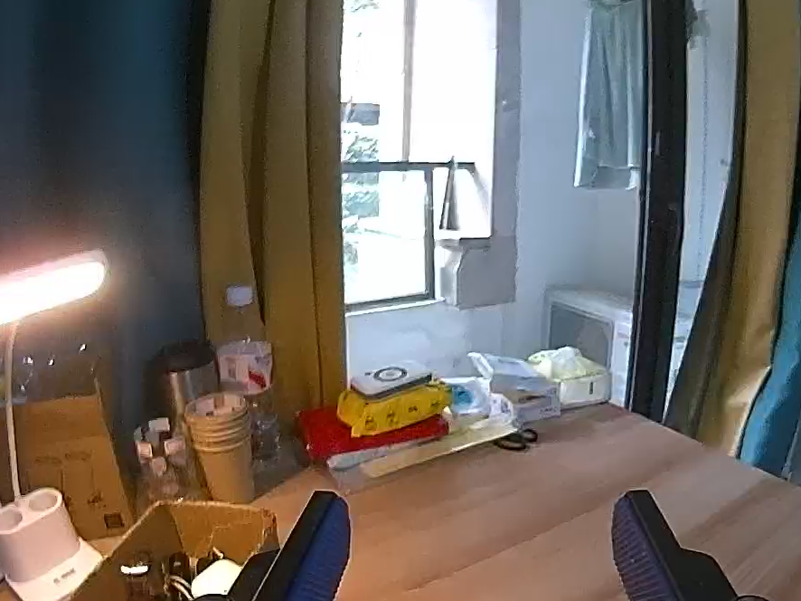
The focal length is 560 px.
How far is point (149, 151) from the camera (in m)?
0.52
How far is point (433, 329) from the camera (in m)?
2.50
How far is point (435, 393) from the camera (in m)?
0.70
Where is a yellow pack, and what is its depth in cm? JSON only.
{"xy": [370, 416], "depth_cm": 66.1}
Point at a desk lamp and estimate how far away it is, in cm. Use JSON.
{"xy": [43, 555], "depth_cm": 39.3}
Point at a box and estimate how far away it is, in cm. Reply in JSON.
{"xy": [63, 437], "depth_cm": 44.0}
